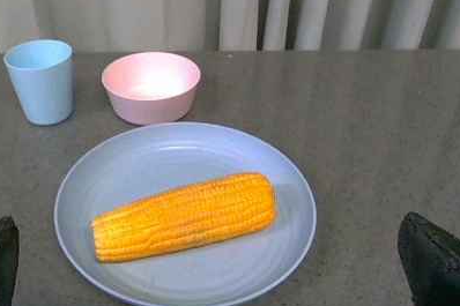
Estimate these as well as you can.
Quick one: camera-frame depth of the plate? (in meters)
0.476
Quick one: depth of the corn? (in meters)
0.370
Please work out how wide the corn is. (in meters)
0.048
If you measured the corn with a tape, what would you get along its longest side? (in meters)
0.149
